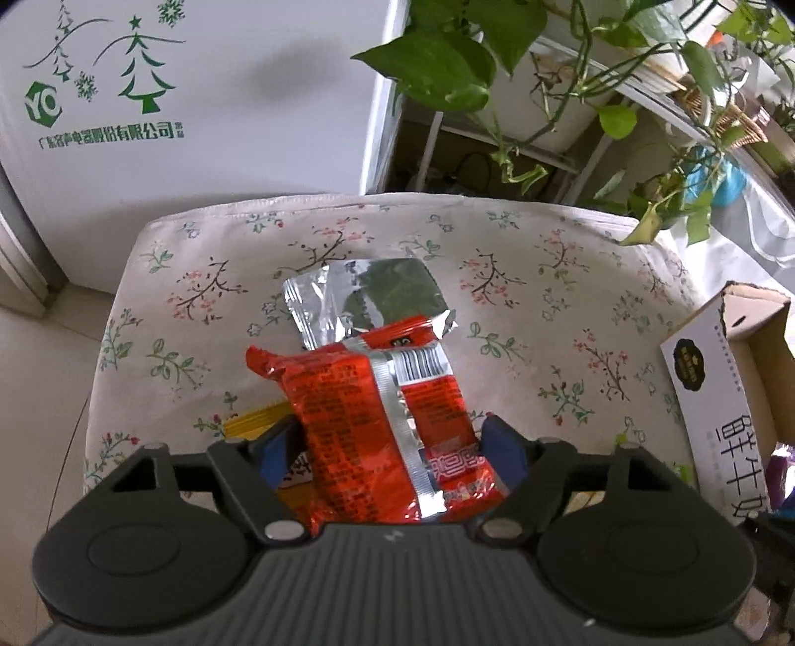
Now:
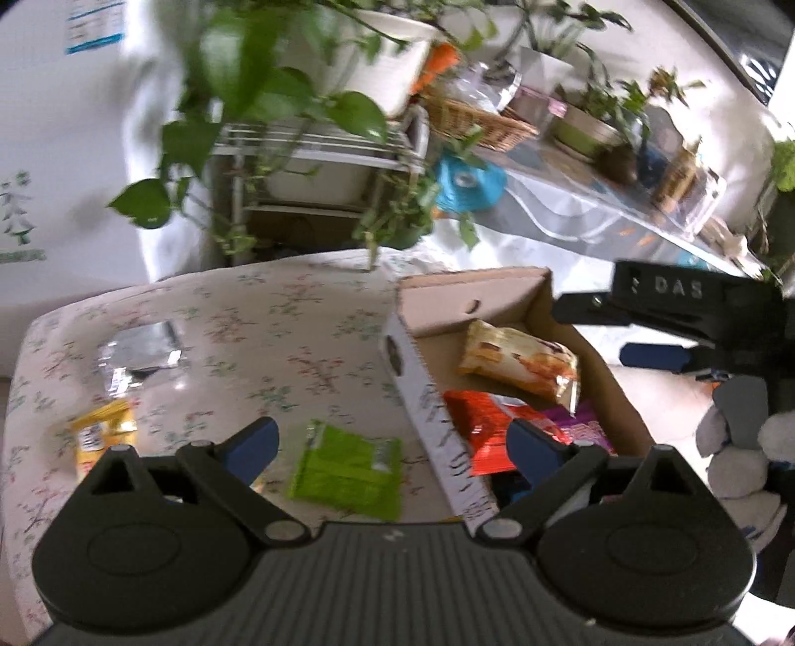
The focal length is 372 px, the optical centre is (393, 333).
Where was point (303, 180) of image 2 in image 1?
[517, 113]
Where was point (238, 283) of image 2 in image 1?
[488, 222]
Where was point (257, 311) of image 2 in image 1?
[521, 266]
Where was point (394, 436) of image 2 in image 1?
[676, 460]
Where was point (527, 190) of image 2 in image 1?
[758, 200]
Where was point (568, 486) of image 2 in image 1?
on the gripper
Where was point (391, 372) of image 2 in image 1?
[676, 382]
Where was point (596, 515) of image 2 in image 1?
on the gripper
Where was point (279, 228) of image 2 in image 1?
[452, 161]
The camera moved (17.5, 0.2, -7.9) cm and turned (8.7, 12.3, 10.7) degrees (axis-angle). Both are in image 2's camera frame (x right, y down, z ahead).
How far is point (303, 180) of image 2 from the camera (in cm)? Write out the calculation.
In image 1: (517, 113)
Lens distortion: too large to triangulate
Depth by eye ~ 58.7 cm
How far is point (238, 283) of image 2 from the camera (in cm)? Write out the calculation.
In image 1: (488, 222)
Lens distortion: too large to triangulate
Depth by eye ~ 39.4 cm
